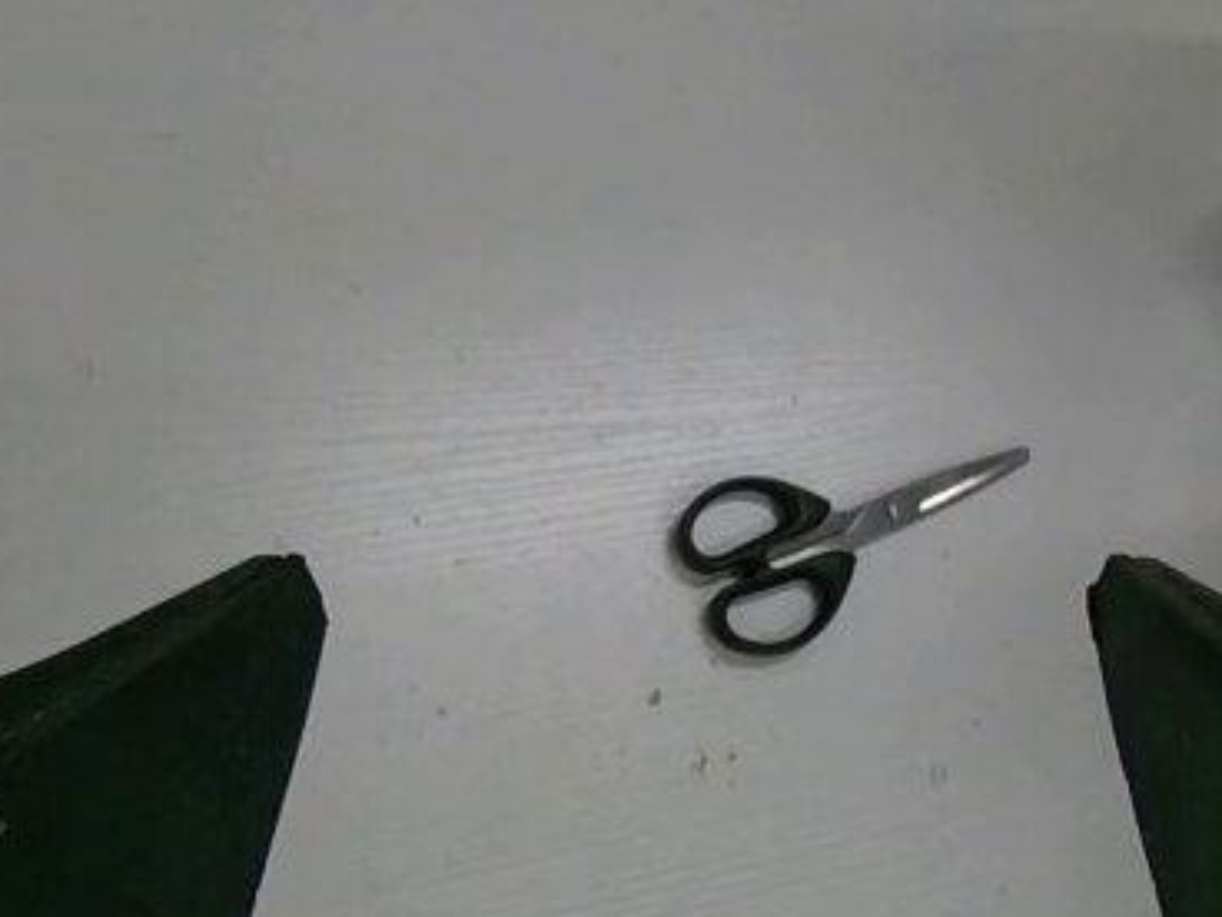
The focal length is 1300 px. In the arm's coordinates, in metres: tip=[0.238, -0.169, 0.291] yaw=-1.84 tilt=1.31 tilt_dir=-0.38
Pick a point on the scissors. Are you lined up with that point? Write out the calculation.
Scissors: at (808, 553)
Spot straight below the gripper: (404, 835)
Error right in the picture ~ 0.132 m
Error up in the picture ~ 0.103 m
Picture right, in the arm's axes = (cos(yaw), sin(yaw)) = (cos(-1.84), sin(-1.84)) = (-0.266, -0.964)
Picture up, in the arm's axes = (-sin(yaw), cos(yaw)) = (0.964, -0.266)
Move = error right * picture right + error up * picture up = 0.132 * (-0.266, -0.964) + 0.103 * (0.964, -0.266) = (0.064, -0.155) m
Goal = tip + move = (0.238, -0.169) + (0.064, -0.155) = (0.302, -0.324) m
Distance to move = sqrt(0.064**2 + (-0.155)**2) = 0.168 m
Lined up (within 0.02 m)? 0.168 >= 0.02, so no
